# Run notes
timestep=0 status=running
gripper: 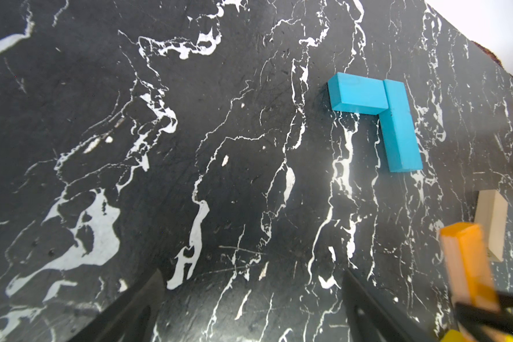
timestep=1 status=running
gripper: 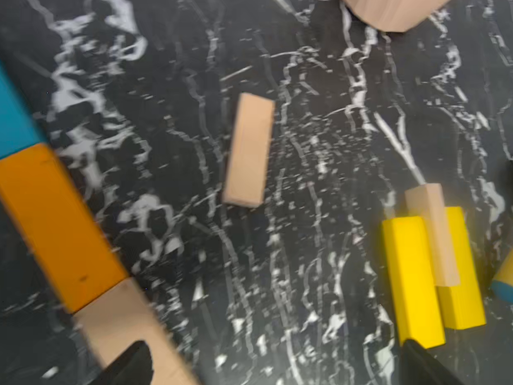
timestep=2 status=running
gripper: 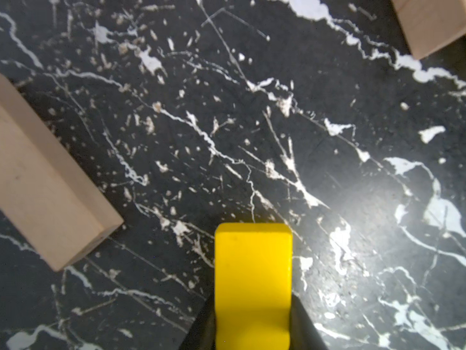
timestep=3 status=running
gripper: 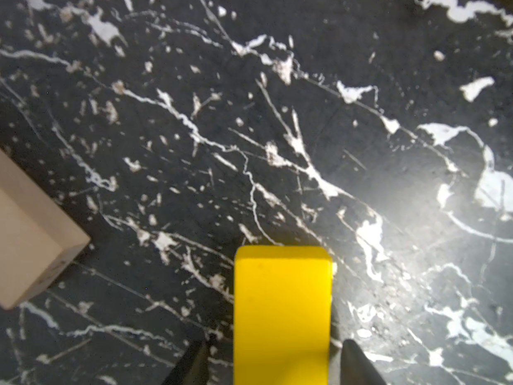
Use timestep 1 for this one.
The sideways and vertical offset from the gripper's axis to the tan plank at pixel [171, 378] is 5.7 centimeters left and 6.2 centimeters down.
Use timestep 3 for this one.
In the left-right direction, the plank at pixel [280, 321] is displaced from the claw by 0.1 centimeters right.
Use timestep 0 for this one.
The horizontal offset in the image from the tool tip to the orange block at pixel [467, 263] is 15.6 centimeters right.
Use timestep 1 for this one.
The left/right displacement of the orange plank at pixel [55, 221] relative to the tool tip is 12.0 centimeters left.
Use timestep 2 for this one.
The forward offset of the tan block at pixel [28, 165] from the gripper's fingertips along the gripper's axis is 0.9 centimeters.
